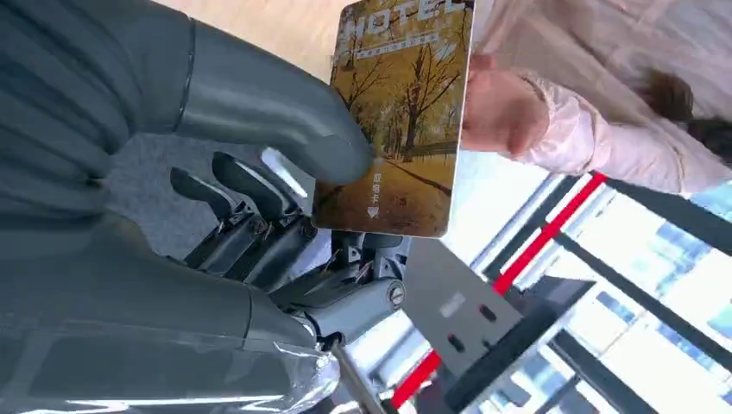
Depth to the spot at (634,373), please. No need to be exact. Roughly 2.5 m
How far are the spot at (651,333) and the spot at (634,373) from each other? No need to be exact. Roughly 0.3 m
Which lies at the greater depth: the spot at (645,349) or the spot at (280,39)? The spot at (645,349)
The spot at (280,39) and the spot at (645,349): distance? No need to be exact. Roughly 3.1 m
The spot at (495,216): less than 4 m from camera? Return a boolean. True
